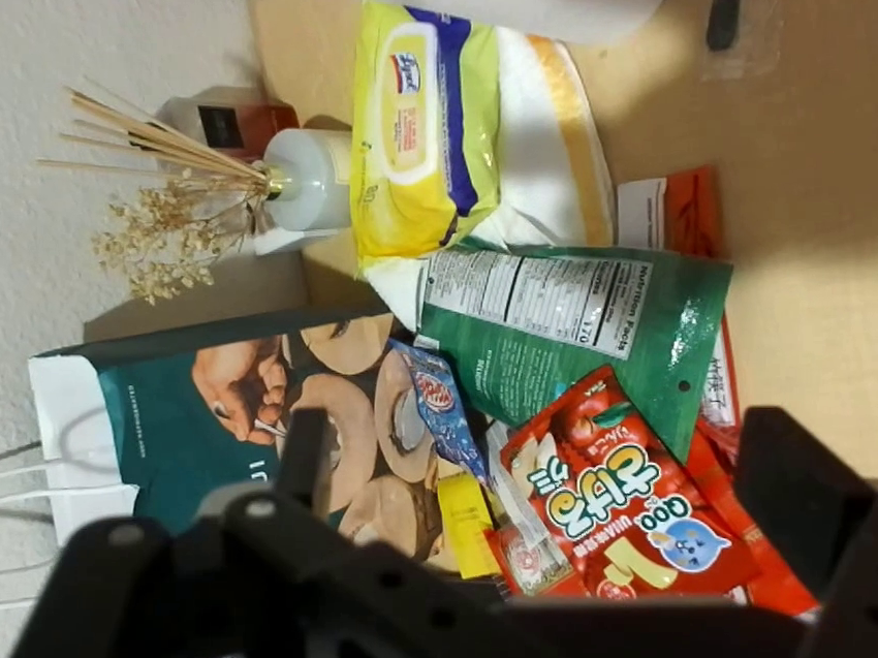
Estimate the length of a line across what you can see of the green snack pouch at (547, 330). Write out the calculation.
Physical span ≈ 19.0 cm
Edge pixels: (420, 305), (709, 362)
Apparent span = √((709 − 420)² + (362 − 305)²) = 295 px
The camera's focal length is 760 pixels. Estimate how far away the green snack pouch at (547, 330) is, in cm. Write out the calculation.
Distance = focal length × physical span ÷ apparent span = 760 × 19.0 ÷ 295 = 48.9 cm
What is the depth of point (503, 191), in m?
0.49
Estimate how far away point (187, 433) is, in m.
0.46
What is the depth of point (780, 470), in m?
0.14
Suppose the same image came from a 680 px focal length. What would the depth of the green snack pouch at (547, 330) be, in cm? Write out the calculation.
Distance = focal length × physical span ÷ apparent span = 680 × 19.0 ÷ 295 = 43.8 cm
